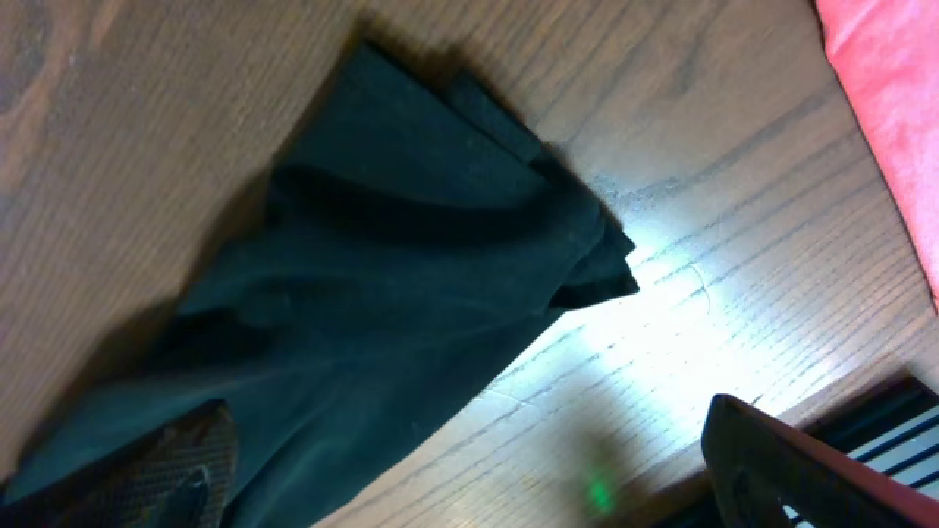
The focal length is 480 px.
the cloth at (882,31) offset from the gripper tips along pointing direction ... 0.126 m
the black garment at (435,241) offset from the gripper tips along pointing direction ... 0.116 m
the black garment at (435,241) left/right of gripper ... left
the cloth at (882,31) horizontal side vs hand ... right
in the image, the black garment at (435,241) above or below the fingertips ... above
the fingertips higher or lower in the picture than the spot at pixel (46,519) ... higher
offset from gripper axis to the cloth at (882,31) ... 0.155 m to the right; 0.076 m up
